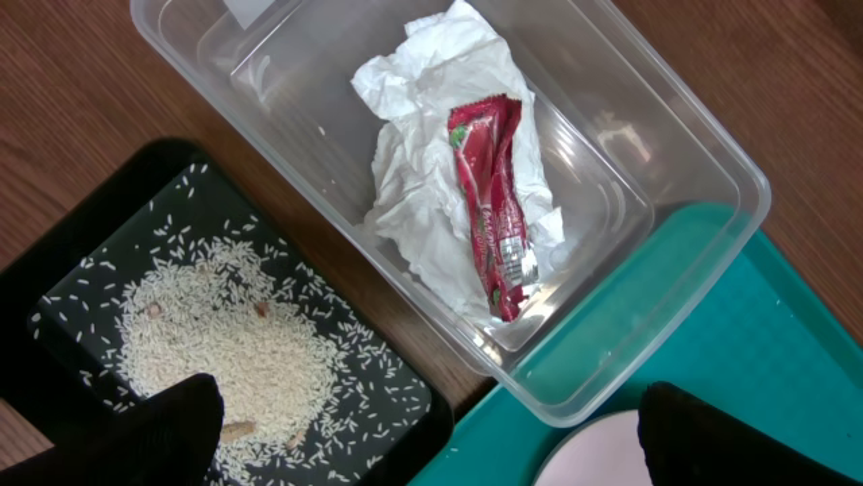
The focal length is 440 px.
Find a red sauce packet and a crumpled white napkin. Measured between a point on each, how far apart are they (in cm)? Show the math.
Red sauce packet: at (492, 203), depth ≈ 27.1 cm
Crumpled white napkin: at (420, 203), depth ≈ 27.0 cm
Difference across the image ≈ 4.5 cm
Depth difference = 27.1 − 27.0 = 0.1 cm
Distance = √(difference across the image² + depth difference²) = √(4.5² + 0.1²) = 4.5 cm
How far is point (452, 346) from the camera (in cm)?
32.9
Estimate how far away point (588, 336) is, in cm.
33.3
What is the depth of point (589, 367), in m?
0.329
